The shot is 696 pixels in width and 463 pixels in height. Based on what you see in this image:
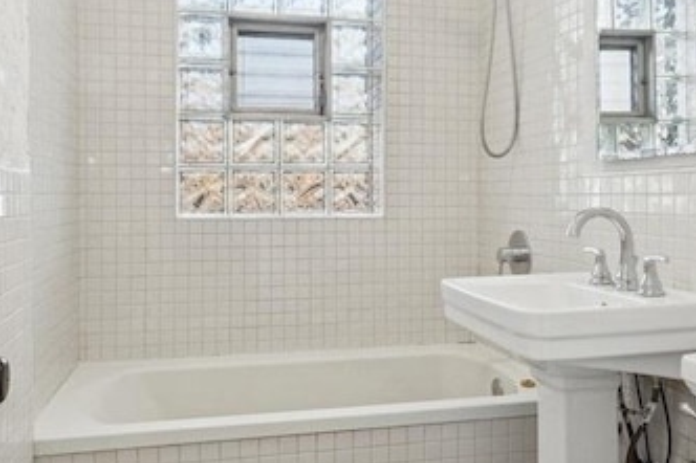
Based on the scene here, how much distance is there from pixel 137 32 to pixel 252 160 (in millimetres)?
645

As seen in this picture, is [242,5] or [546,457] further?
[242,5]

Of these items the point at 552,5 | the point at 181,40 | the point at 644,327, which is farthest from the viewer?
the point at 181,40

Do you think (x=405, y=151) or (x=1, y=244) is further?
(x=405, y=151)

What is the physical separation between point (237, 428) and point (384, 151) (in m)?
1.35

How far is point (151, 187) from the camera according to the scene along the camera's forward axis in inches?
99.9

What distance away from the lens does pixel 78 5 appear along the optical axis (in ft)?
7.91

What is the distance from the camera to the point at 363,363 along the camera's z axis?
2638mm

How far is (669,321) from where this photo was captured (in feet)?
4.53

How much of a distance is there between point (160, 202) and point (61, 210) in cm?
42

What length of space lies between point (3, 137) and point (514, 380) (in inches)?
68.5

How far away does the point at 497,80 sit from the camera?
262 cm

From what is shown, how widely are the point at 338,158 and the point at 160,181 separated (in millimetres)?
723

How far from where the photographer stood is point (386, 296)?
2.77m

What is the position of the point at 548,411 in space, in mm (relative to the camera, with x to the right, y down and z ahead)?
(449, 401, 1515)

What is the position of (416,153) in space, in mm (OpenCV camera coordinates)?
(286, -326, 2787)

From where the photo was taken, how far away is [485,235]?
2.77m

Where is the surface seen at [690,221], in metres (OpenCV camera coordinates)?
(0.80, -0.03, 1.55)

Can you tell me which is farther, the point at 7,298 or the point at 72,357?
the point at 72,357

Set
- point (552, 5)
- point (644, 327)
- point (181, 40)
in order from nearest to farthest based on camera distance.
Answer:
1. point (644, 327)
2. point (552, 5)
3. point (181, 40)

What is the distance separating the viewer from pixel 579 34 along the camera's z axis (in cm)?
203

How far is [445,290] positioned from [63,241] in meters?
1.30

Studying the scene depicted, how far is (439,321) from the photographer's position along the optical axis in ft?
9.27
